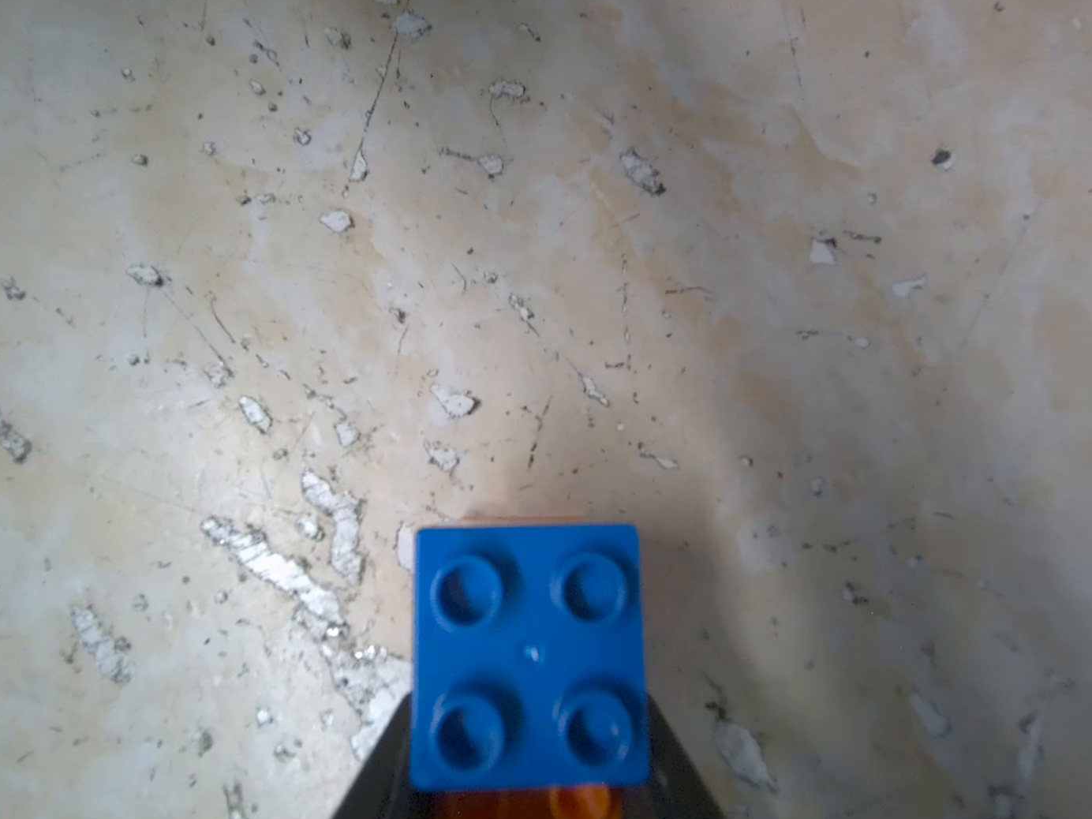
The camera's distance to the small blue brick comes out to 2.6 inches.
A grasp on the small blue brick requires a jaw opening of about 1.1 inches.
